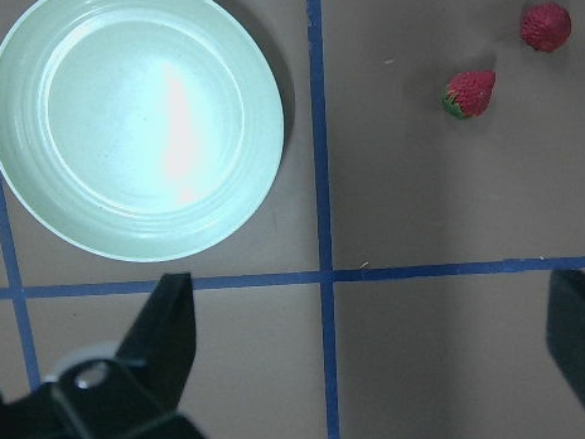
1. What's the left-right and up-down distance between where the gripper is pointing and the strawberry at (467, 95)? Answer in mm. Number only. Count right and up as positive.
(+77, +19)
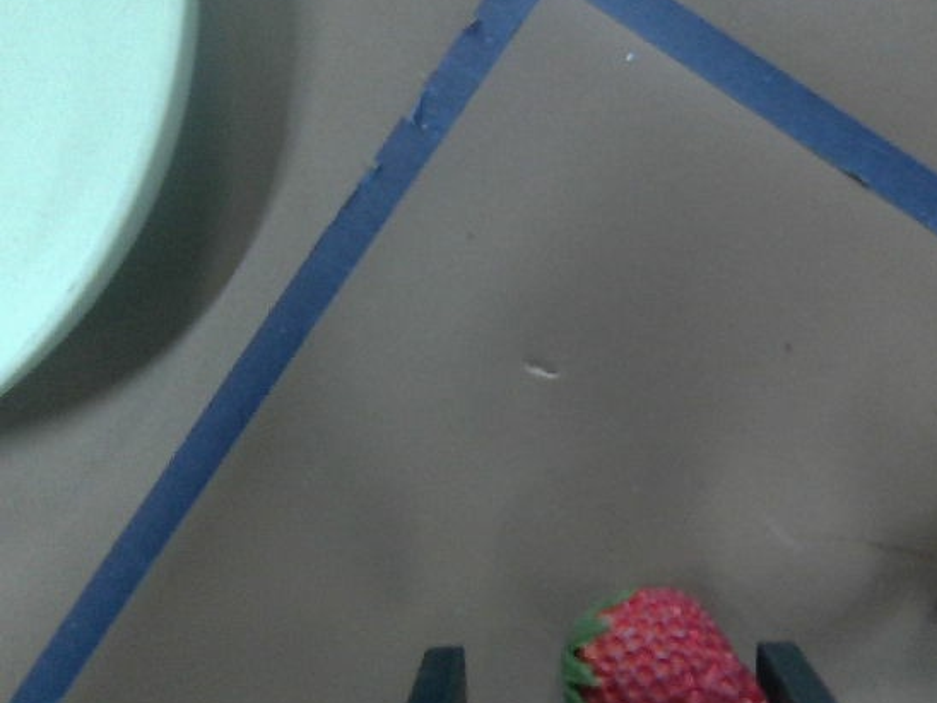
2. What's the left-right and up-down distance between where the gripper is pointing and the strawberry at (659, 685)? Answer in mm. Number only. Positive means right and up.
(+7, +10)
